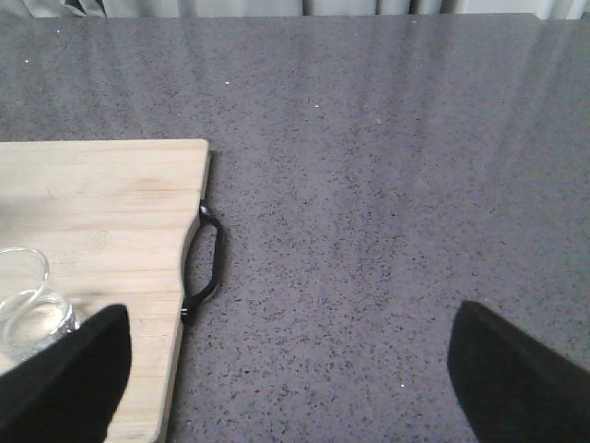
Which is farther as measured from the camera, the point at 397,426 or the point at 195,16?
the point at 195,16

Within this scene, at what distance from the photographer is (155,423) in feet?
0.829

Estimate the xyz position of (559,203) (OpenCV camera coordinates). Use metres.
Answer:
(0.230, -0.007, 0.402)

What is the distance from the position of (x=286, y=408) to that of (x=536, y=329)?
0.590 feet

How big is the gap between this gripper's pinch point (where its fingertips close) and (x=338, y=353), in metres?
0.196

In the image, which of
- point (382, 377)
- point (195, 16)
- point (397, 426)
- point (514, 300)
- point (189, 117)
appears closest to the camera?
point (397, 426)

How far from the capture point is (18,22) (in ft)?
2.192

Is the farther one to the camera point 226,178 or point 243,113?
point 243,113

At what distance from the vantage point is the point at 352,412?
10.77 inches

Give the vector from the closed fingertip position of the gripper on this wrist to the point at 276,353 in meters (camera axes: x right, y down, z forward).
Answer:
(-0.016, 0.062, 0.184)

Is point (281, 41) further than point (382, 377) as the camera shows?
Yes

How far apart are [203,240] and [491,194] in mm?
259

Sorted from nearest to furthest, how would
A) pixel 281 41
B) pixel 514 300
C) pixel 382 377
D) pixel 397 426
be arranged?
pixel 397 426
pixel 382 377
pixel 514 300
pixel 281 41

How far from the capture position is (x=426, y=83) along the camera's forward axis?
1.801ft

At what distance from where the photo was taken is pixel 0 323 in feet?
0.961

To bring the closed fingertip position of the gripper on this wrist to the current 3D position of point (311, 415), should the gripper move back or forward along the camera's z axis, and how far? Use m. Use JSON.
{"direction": "forward", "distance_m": 0.155}

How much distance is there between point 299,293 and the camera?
0.334 m

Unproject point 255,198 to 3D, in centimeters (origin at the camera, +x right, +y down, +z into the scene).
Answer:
(-3.9, -1.1, 40.7)

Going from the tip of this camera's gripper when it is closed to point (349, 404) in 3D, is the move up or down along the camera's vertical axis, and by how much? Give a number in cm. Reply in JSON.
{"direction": "down", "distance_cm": 8.6}

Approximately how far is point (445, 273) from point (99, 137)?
1.198 ft

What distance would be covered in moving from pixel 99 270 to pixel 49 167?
0.141m

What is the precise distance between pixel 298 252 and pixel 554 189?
9.65 inches

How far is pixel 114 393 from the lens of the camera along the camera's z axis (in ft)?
0.348

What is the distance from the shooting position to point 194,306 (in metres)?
0.315

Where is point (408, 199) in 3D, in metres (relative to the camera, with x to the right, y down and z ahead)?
(0.099, -0.011, 0.406)

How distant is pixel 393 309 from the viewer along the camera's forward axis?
0.325 m

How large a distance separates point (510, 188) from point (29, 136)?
47.9 centimetres
